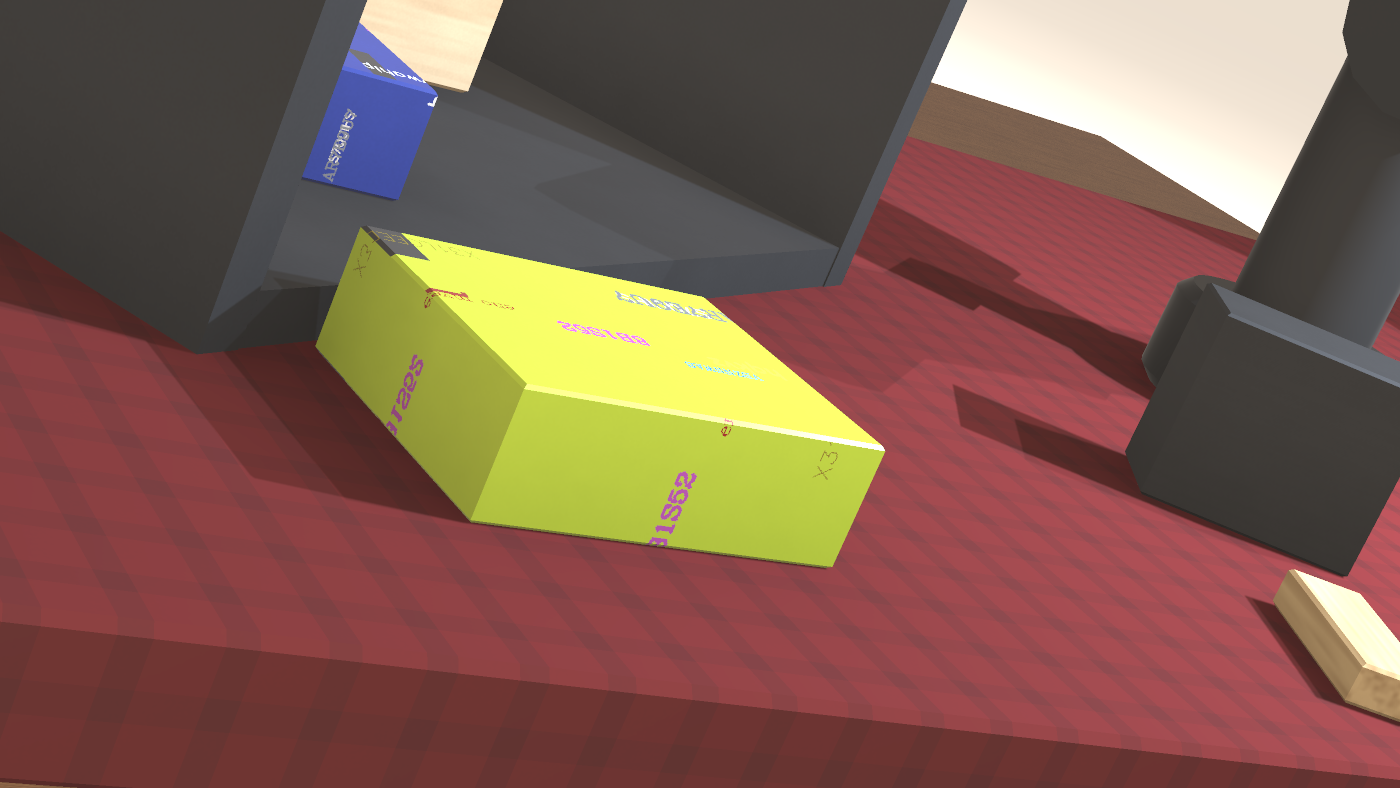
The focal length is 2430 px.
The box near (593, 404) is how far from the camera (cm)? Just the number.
45.0

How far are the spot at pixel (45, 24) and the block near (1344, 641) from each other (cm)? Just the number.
32.1

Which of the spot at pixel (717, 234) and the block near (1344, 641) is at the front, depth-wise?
block near (1344, 641)

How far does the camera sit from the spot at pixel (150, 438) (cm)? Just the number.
42.6

